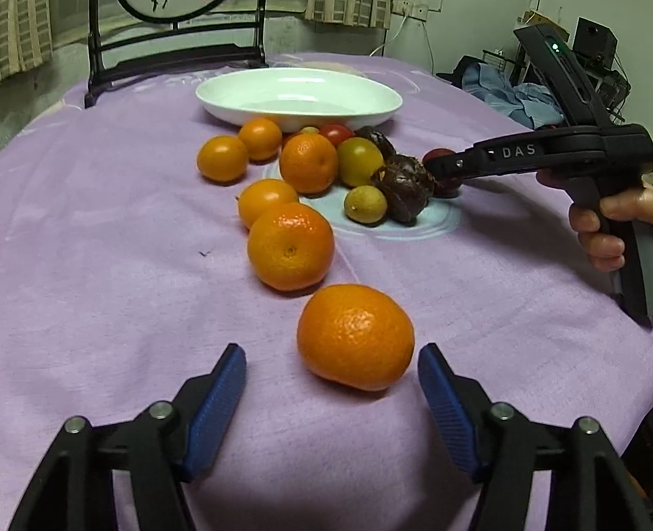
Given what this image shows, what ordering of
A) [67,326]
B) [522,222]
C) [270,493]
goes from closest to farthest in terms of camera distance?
1. [270,493]
2. [67,326]
3. [522,222]

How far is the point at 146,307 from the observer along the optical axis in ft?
0.464

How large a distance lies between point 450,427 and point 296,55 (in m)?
0.790

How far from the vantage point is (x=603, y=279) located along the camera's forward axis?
19.1 centimetres

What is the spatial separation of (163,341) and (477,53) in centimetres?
179.3

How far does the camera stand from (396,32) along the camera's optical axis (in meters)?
1.107

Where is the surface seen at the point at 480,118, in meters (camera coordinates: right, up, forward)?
(0.260, 0.249, 0.452)

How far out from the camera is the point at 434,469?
0.314 feet

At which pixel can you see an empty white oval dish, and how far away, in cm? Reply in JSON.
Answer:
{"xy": [300, 115], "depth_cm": 26.0}

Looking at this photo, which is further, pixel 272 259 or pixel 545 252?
pixel 545 252

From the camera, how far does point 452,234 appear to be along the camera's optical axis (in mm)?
211

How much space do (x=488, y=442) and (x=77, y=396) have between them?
0.509ft

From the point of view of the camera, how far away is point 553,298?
17.1 cm

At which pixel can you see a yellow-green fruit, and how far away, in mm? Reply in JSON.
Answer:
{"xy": [365, 203], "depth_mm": 198}

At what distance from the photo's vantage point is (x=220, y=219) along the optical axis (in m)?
0.196

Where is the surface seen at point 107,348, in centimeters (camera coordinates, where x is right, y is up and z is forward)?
(-10.3, -3.9, 12.1)

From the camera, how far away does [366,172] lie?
0.749 ft

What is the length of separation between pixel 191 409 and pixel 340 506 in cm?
6.0

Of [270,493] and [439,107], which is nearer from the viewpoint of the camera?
[270,493]
